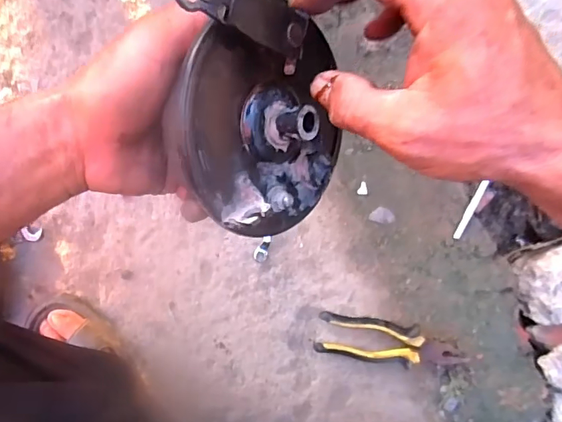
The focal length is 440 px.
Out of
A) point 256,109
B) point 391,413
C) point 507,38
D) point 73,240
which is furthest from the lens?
point 391,413

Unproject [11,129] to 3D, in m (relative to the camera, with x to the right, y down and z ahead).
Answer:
(-0.145, -0.043, 0.222)

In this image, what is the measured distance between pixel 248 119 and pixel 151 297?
0.377 m

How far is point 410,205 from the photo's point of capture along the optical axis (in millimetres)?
606

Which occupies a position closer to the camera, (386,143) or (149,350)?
(386,143)

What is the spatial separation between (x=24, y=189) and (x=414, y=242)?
19.21 inches

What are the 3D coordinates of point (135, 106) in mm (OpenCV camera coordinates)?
(-78, -53, 230)

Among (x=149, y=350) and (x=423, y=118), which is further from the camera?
(x=149, y=350)

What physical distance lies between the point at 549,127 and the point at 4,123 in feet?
0.858

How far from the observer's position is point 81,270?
1.761ft

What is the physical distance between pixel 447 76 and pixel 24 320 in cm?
54.8

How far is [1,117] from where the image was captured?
22.2cm

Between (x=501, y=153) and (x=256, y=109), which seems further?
(x=256, y=109)

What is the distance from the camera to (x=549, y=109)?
0.224 metres

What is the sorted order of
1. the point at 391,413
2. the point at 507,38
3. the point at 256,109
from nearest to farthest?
the point at 507,38, the point at 256,109, the point at 391,413

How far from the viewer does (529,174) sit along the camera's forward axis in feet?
0.747

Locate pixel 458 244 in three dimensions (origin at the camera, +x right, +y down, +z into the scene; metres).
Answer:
(0.220, 0.050, 0.612)

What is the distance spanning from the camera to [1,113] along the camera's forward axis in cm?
22.4

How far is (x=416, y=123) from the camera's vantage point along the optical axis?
0.226m

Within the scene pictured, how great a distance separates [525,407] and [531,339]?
0.093 meters

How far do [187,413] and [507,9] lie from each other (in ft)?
1.727

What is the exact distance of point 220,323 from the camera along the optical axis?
560 mm

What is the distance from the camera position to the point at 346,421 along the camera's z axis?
59.5 centimetres
